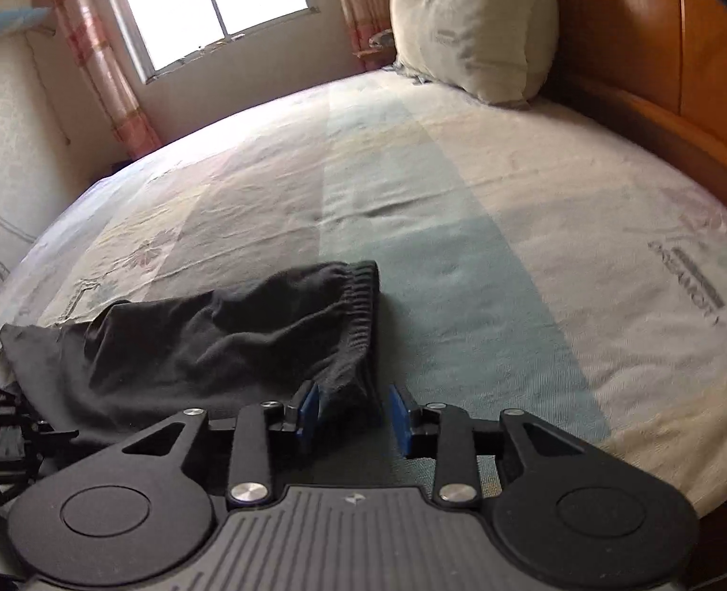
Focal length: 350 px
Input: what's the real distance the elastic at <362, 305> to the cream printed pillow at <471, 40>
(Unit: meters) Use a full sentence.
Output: The elastic at <362, 305> and the cream printed pillow at <471, 40> sit about 0.62 m from each other.
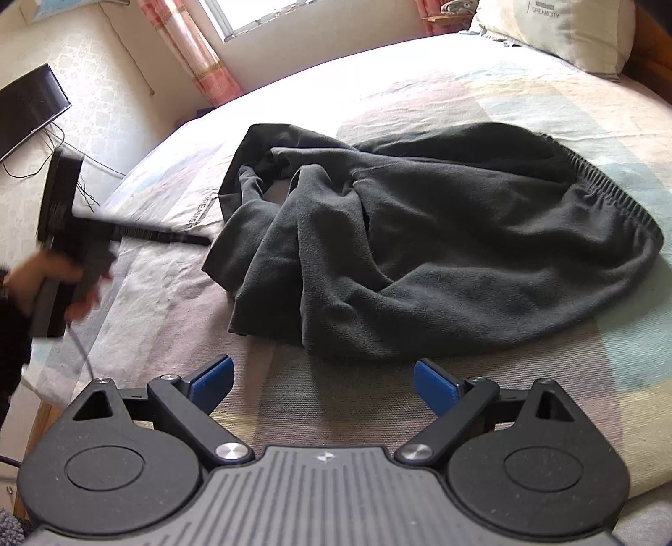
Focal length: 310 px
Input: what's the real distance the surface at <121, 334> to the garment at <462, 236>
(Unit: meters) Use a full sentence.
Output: The surface at <121, 334> and the garment at <462, 236> sit about 0.42 m from each other.
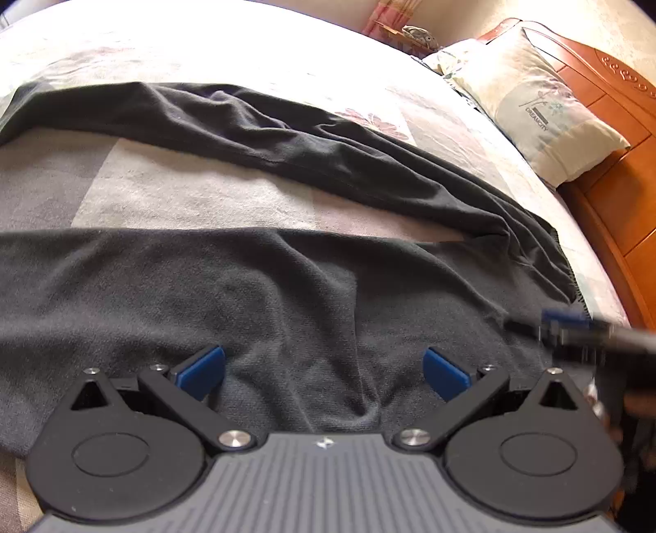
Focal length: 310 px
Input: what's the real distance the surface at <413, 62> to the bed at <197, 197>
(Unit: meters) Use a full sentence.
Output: The surface at <413, 62> and the bed at <197, 197> sit about 1.26 m from each other.
